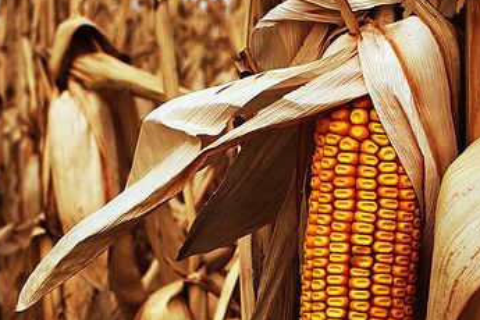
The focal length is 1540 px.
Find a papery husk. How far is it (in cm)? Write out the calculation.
Position in the image: (316, 95)
Edges: (24, 291), (441, 61)
Apparent span = √((441 - 24)² + (291 - 61)²) = 476 px
Real span ≈ 19.5 cm
Distance from the camera = focal length × real span / apparent span = 1540 × 19.5 / 476 = 63.1 cm
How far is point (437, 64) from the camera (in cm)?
63.9
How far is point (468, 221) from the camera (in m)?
0.597
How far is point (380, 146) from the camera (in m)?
0.622
